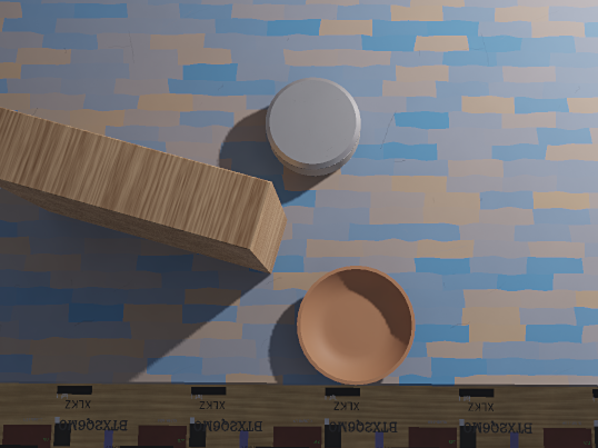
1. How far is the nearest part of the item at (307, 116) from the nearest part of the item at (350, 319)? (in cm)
9cm.
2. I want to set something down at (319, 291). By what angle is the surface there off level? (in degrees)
45 degrees.
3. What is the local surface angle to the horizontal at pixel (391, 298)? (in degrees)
39 degrees.
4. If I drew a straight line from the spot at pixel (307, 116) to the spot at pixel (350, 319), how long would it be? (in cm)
18cm.
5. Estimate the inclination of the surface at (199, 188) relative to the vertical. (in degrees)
90 degrees.
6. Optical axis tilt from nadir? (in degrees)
10 degrees.
